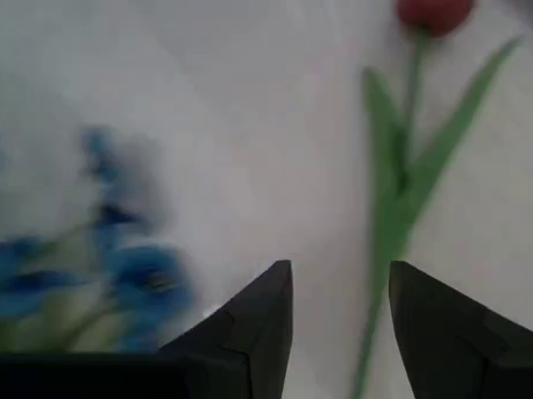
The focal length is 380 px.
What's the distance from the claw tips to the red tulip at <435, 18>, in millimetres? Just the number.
121
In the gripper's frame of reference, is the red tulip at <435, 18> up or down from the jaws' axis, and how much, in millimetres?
up by 77
